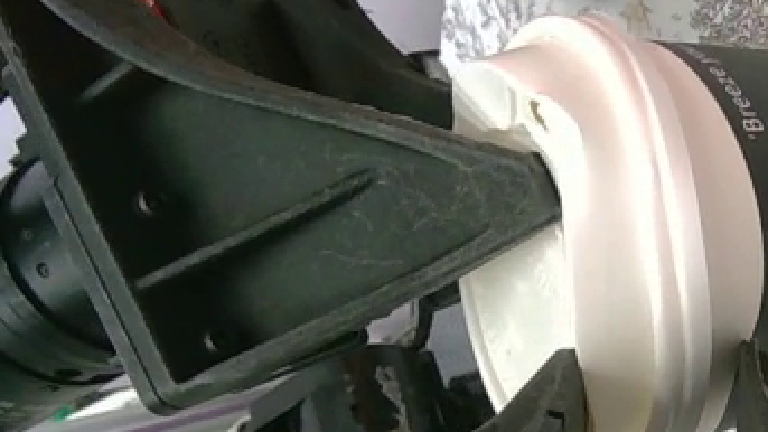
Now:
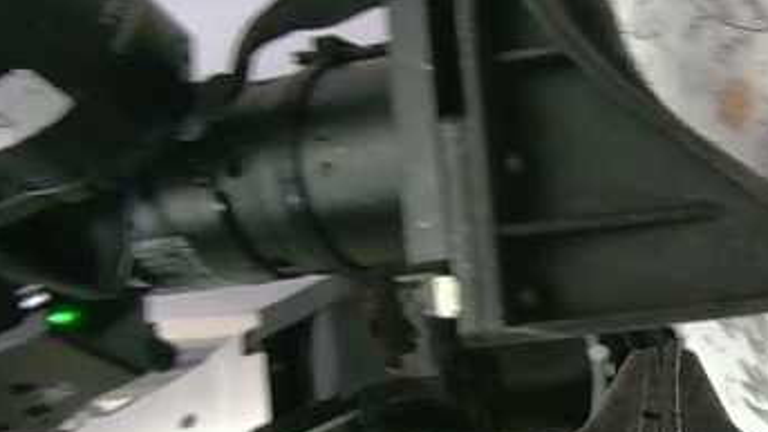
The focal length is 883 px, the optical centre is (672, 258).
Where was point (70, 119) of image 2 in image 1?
moved
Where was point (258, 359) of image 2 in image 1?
out of view
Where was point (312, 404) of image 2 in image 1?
out of view
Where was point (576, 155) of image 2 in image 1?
moved
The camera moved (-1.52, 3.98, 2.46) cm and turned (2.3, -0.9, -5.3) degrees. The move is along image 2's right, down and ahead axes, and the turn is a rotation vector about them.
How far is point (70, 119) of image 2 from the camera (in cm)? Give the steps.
Match in image 1: it moved, so can't triangulate
Estimated depth: about 19.0 cm
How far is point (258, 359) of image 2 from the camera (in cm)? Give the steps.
Match in image 1: out of view, so can't triangulate
Estimated depth: about 35.0 cm
